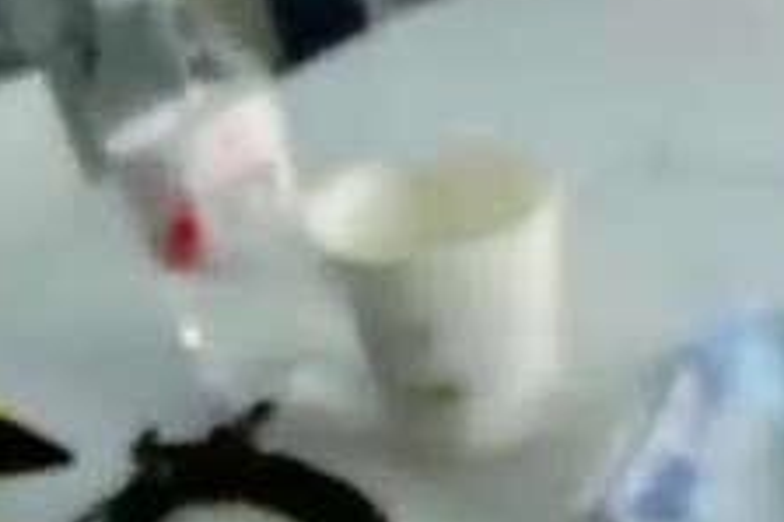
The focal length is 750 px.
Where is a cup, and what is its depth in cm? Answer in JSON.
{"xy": [446, 264], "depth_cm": 17.6}
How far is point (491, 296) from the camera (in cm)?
18.4
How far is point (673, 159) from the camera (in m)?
0.366
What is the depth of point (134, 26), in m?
0.212
